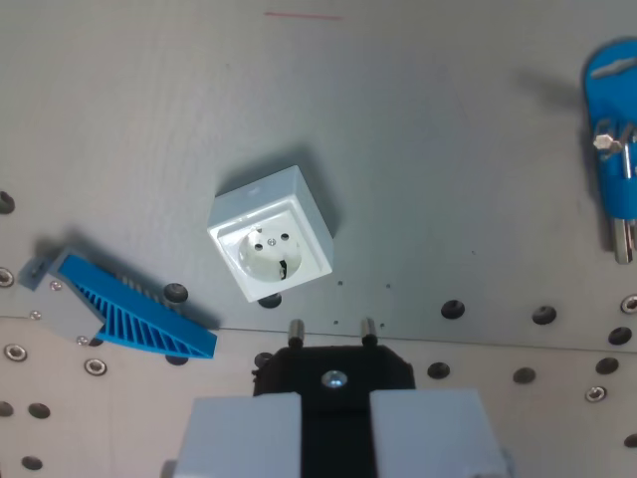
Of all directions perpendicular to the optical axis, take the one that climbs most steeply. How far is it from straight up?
61 degrees.

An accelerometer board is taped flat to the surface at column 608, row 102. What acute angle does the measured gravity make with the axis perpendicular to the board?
11 degrees.

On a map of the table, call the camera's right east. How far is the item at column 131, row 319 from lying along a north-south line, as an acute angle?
52 degrees.

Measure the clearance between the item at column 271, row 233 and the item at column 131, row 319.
0.067 meters.

